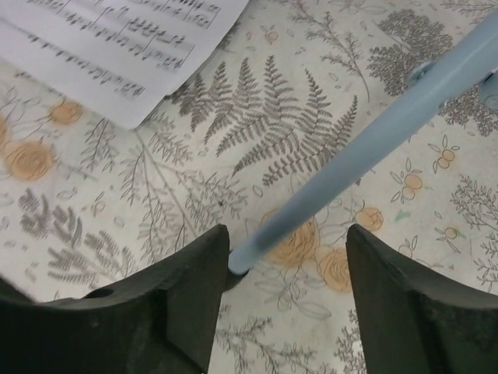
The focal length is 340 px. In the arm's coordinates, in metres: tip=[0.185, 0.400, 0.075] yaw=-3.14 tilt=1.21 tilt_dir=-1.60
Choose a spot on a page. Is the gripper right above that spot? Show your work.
Page: at (110, 93)
Spot straight below the gripper: (279, 254)
Offset right in the picture ≈ -0.120 m
Offset up in the picture ≈ 0.108 m
Picture right, in the arm's axes = (cos(yaw), sin(yaw)) = (cos(-3.14), sin(-3.14)) = (-1.000, -0.002)
Picture up, in the arm's axes = (-sin(yaw), cos(yaw)) = (0.002, -1.000)
Move = offset right × picture right + offset up × picture up = -0.120 × (-1.000, -0.002) + 0.108 × (0.002, -1.000) = (0.120, -0.108) m
New position = tip + move = (0.185, 0.400) + (0.120, -0.108) = (0.305, 0.292) m
Distance to move = √(0.120² + (-0.108)²) = 0.161 m
Lined up (within 0.02 m)? 0.161 ≥ 0.02, so no
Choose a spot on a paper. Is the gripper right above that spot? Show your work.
Paper: at (140, 42)
Spot straight below the gripper: (279, 254)
Offset right in the picture ≈ -0.106 m
Offset up in the picture ≈ 0.155 m
Picture right, in the arm's axes = (cos(yaw), sin(yaw)) = (cos(-3.14), sin(-3.14)) = (-1.000, -0.002)
Picture up, in the arm's axes = (-sin(yaw), cos(yaw)) = (0.002, -1.000)
Move = offset right × picture right + offset up × picture up = -0.106 × (-1.000, -0.002) + 0.155 × (0.002, -1.000) = (0.106, -0.155) m
New position = tip + move = (0.185, 0.400) + (0.106, -0.155) = (0.291, 0.245) m
Distance to move = √(0.106² + (-0.155)²) = 0.188 m
Lined up (within 0.02 m)? 0.188 ≥ 0.02, so no
